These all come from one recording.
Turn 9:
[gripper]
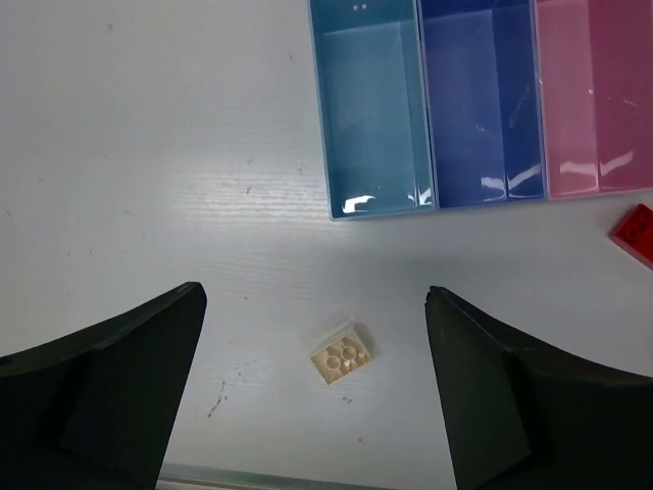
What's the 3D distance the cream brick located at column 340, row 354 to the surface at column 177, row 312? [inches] 9.3
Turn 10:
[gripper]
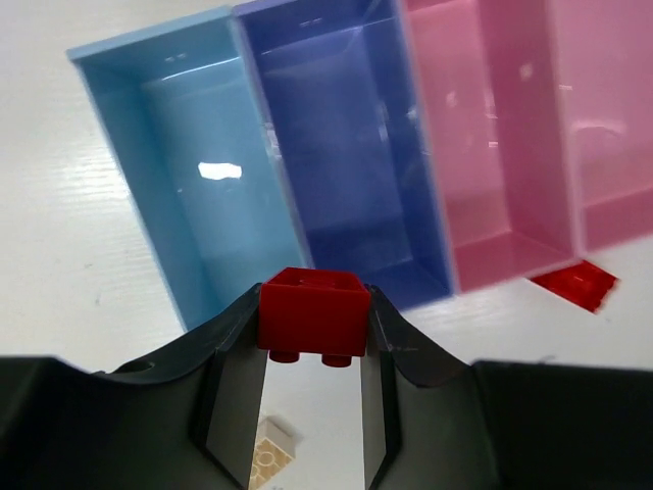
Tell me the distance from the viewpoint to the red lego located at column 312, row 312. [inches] 4.5
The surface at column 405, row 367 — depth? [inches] 2.9
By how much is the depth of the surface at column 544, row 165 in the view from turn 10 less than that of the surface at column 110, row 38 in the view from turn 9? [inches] 5.3
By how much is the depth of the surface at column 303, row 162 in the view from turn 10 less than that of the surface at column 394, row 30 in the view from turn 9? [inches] 2.8
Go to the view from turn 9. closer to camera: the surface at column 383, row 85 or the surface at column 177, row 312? surface at column 177, row 312
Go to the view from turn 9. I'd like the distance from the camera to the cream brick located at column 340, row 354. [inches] 13.5
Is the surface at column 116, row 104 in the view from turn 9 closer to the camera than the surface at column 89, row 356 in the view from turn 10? no
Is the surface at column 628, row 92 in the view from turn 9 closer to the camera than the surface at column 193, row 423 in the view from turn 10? no
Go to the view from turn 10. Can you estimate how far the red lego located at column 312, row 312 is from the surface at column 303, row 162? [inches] 6.6
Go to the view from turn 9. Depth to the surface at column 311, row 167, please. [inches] 13.9
